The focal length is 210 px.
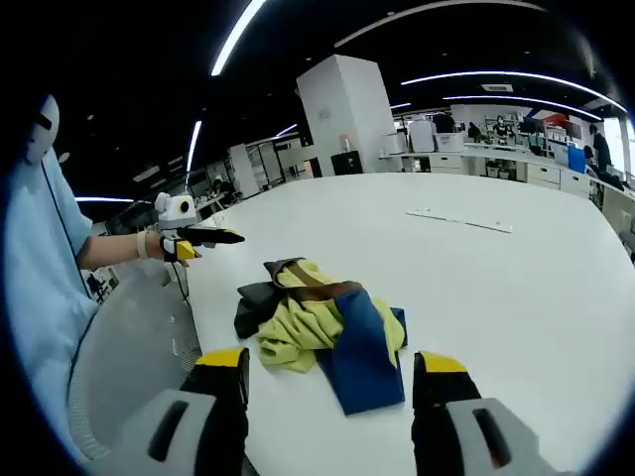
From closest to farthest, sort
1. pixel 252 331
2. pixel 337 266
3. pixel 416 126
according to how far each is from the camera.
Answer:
1. pixel 252 331
2. pixel 337 266
3. pixel 416 126

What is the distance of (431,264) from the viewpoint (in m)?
0.325

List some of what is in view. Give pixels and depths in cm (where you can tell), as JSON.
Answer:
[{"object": "light blue shirt", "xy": [40, 289]}, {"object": "white pillar", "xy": [342, 109], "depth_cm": 244.0}, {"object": "crumpled garment", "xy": [322, 317], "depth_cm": 22.2}, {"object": "thin flat white strip", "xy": [461, 220], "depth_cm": 42.9}, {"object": "white table", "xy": [496, 289], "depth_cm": 22.8}]

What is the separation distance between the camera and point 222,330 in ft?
0.983

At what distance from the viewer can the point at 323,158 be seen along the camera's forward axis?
3174 millimetres

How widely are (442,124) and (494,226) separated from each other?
4.155 metres

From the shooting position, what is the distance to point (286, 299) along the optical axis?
27.6 centimetres

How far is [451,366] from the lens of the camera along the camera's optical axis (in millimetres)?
76

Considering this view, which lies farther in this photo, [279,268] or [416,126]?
[416,126]

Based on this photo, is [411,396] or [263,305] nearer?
[411,396]

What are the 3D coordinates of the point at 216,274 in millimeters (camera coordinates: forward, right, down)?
(503, -300, 51)

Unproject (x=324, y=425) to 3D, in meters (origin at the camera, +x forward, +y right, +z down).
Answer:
(0.148, -0.004, 0.159)

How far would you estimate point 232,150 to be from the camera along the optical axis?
15.495 feet

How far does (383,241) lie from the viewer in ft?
1.435

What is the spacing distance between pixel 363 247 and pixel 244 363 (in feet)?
1.217

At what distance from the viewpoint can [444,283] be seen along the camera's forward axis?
277mm

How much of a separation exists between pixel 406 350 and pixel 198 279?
0.543m

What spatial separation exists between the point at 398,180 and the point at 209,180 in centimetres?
548.9
